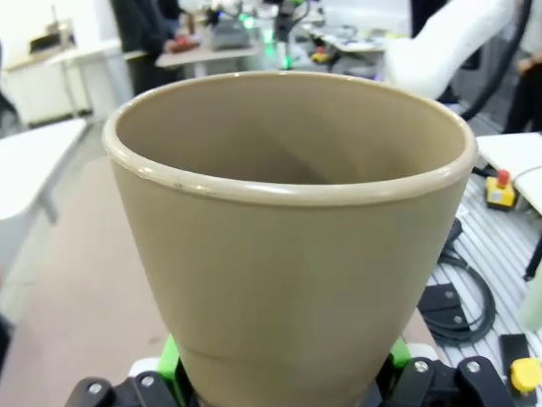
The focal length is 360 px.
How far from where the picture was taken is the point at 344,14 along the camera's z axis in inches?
79.70

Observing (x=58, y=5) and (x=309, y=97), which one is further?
(x=58, y=5)

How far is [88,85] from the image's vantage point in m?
3.358

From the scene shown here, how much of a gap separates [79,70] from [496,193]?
383.3 centimetres

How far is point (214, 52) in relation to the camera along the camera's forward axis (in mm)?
1890

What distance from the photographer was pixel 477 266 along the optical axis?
0.687 m

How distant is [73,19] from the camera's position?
2.973m

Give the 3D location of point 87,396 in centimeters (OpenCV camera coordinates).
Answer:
(-4.9, 5.3, 7.9)

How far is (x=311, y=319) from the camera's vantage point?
64 mm

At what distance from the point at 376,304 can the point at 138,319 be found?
469mm

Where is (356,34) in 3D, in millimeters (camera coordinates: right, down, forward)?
(563, -1083, 2096)

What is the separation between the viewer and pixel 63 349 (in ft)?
1.359

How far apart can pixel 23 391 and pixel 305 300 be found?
50.6 cm

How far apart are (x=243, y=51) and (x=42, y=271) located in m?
1.646

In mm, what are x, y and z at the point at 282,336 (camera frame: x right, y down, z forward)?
(2, 26, 67)

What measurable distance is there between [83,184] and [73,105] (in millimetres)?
3194

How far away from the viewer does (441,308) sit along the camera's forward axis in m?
0.596

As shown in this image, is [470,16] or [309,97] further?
[470,16]

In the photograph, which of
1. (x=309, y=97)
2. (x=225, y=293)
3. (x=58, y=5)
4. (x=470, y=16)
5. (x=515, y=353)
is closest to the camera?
(x=225, y=293)

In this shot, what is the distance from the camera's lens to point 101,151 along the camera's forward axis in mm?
2922

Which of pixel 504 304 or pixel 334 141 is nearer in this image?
pixel 334 141

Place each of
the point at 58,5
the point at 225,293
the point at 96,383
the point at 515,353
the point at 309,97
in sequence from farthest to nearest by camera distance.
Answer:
the point at 58,5
the point at 515,353
the point at 309,97
the point at 96,383
the point at 225,293

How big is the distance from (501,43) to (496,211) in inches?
114.68
